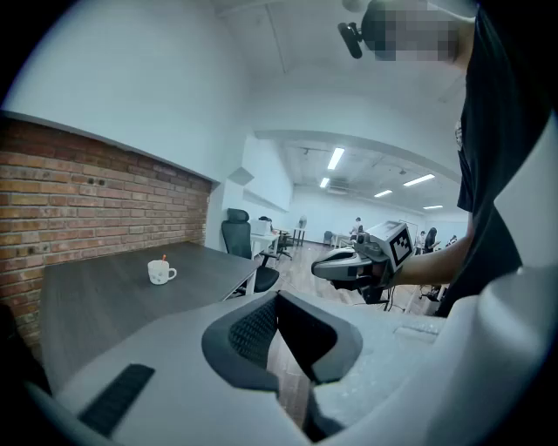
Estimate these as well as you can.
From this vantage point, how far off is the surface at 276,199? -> Around 3858 mm.
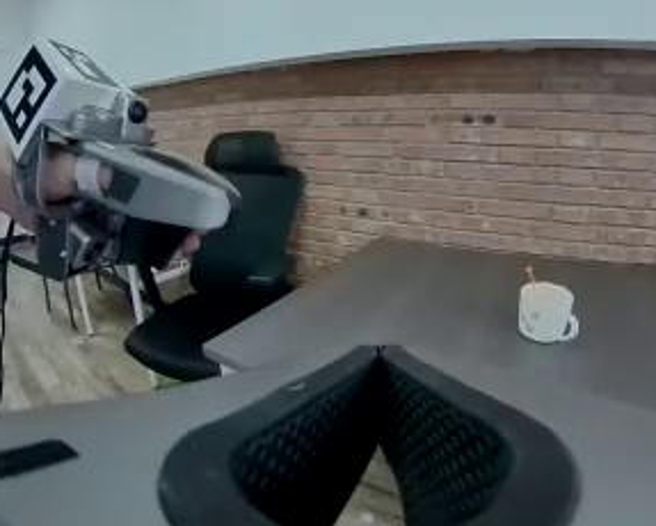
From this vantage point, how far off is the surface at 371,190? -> Around 1265 mm.
